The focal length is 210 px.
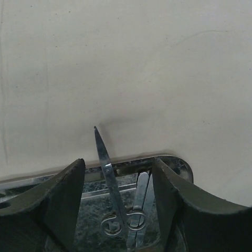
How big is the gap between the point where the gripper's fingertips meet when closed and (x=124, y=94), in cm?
7.4

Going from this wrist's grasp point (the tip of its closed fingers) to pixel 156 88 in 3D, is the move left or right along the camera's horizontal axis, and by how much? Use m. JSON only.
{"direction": "right", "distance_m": 0.035}

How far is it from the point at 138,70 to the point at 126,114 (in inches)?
1.71

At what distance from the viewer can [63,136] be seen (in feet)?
0.656

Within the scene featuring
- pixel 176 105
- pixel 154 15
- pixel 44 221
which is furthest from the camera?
pixel 176 105

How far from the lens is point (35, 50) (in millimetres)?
177

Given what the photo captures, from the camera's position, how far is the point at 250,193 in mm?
247

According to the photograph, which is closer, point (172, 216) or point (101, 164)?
point (172, 216)

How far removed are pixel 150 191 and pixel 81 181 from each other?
0.116m

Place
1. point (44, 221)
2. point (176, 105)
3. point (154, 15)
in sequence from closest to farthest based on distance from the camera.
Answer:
point (44, 221) < point (154, 15) < point (176, 105)

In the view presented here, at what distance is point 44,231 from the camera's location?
7.4 centimetres

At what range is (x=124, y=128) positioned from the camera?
20.5 cm

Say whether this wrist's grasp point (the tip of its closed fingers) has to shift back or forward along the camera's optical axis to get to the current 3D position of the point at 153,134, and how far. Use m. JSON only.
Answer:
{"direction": "forward", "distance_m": 0.063}

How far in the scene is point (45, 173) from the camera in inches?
8.18

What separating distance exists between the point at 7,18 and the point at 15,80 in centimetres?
5.0

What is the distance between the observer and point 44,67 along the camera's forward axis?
182 mm

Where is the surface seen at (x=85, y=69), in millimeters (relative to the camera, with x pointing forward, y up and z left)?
(186, 52, 37)

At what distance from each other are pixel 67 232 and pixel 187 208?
2.65 inches

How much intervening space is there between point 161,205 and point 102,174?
11.5 cm

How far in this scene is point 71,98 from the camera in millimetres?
192

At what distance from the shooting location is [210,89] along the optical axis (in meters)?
0.206

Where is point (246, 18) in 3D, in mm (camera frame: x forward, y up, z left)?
(191, 103, -115)

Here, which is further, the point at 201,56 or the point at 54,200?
the point at 201,56

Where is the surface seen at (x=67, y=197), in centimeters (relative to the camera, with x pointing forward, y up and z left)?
(10.2, -3.5, 2.9)

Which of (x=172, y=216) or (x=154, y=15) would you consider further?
(x=154, y=15)

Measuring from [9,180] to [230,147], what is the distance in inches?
9.35

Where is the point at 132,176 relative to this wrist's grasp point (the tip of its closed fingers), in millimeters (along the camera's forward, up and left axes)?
(72, -29, -12)
